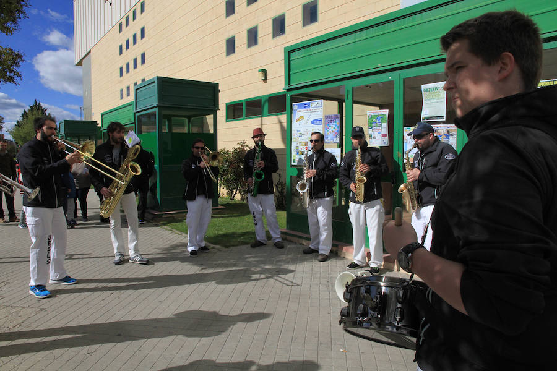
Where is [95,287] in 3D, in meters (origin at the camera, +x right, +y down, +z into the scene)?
(-2.57, 1.44, 5.05)

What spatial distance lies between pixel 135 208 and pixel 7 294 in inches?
80.6

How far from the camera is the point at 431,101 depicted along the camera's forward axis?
16.7 feet

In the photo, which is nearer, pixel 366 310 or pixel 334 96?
pixel 366 310

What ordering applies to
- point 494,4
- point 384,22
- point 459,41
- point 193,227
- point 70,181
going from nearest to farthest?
1. point 459,41
2. point 494,4
3. point 384,22
4. point 193,227
5. point 70,181

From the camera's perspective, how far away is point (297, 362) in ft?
10.4

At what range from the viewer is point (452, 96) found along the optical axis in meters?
1.28

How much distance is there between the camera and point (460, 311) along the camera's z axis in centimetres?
110

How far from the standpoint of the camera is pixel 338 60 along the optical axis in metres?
6.15

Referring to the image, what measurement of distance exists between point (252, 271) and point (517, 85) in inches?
194

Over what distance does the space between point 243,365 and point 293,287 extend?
6.33 ft

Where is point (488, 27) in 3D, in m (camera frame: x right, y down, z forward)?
(0.65, -0.49, 1.12)

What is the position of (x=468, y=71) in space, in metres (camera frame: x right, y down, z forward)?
(0.61, -0.37, 1.16)

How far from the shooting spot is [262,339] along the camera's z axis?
3559mm

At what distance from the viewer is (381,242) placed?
5.48m

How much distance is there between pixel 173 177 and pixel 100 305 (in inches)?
237

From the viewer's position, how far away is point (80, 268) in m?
5.93

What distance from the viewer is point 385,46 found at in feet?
17.9

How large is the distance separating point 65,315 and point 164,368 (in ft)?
6.01

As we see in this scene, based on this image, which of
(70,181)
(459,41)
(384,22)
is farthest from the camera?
(70,181)

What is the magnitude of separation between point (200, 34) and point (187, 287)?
13382 millimetres

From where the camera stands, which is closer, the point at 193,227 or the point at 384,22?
the point at 384,22

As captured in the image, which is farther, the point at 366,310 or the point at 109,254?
the point at 109,254
